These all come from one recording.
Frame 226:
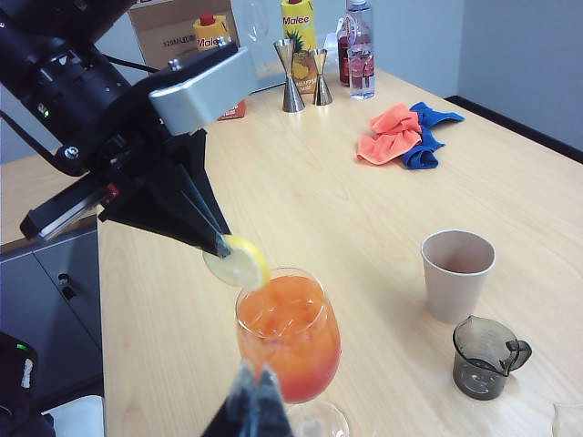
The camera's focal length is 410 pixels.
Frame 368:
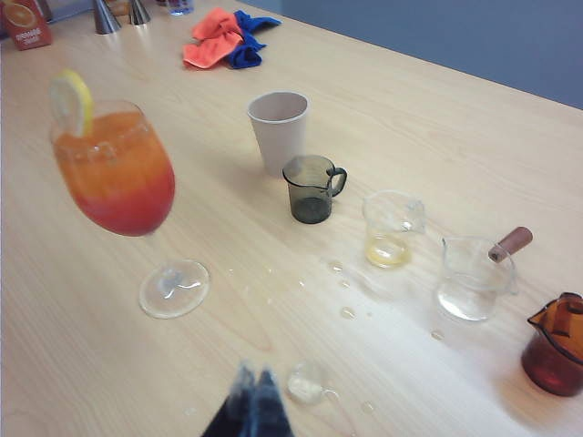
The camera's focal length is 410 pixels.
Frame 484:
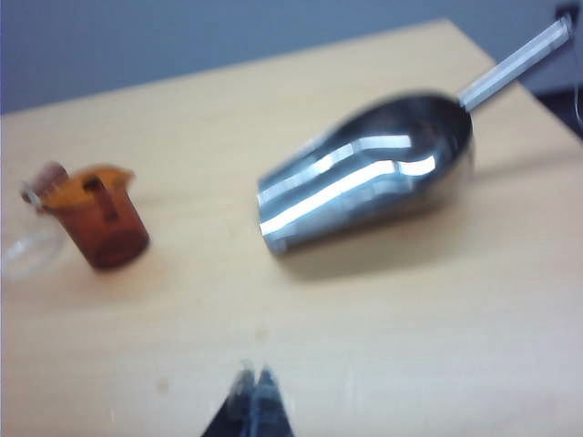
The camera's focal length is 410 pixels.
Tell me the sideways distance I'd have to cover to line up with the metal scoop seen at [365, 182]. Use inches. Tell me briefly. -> It's 2.2 inches right.
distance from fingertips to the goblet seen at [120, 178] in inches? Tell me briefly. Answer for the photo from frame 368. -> Distance is 9.3 inches.
